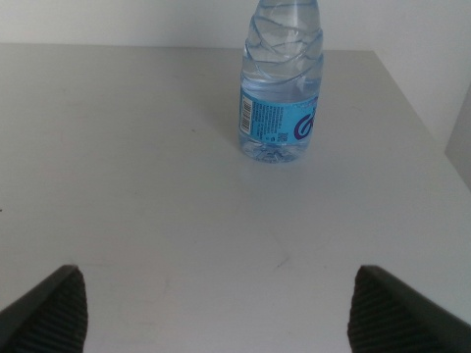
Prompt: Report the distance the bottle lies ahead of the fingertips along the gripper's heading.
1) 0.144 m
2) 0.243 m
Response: 2

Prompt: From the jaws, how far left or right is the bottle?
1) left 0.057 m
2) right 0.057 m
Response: 2

